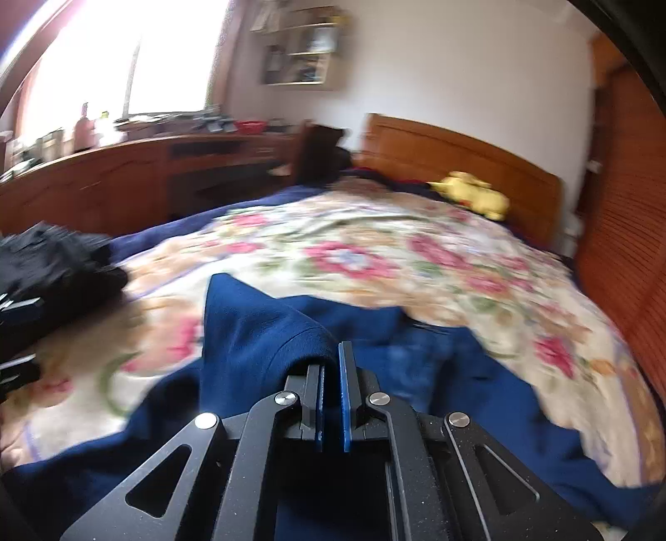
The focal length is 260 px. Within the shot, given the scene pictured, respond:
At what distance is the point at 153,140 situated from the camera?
0.824 m

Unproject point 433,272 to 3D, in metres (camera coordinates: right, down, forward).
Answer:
(0.268, -0.035, 0.660)

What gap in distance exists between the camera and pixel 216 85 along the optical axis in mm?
1293

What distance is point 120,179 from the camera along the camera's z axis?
76.3cm

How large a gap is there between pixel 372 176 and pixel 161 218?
120.5 centimetres

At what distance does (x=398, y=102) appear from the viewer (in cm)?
145.9

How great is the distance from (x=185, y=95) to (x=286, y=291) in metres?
1.739

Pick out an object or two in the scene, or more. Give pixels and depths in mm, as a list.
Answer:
- floral blanket [416,258]: 720 mm

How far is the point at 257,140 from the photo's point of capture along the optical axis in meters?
1.401

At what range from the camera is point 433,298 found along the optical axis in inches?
21.38

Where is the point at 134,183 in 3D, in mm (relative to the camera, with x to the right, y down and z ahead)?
(-856, -443, 835)

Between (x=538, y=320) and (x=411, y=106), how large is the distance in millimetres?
1601

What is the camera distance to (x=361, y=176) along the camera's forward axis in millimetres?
1499

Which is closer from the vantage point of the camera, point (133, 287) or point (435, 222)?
point (133, 287)

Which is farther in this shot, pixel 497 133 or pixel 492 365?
pixel 497 133

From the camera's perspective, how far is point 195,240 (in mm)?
578

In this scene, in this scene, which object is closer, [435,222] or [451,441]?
[451,441]

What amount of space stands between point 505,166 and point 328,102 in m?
1.362
